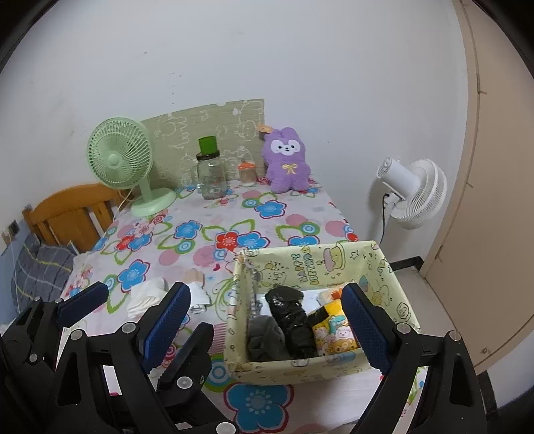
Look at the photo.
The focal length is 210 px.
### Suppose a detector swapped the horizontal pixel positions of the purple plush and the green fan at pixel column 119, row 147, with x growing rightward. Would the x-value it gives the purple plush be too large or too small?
too small

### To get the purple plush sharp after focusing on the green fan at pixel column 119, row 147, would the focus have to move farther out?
yes

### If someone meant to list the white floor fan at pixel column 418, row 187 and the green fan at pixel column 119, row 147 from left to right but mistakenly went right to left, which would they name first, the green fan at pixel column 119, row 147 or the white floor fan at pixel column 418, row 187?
the white floor fan

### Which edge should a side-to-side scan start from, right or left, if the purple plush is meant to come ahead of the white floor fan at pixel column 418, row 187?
left

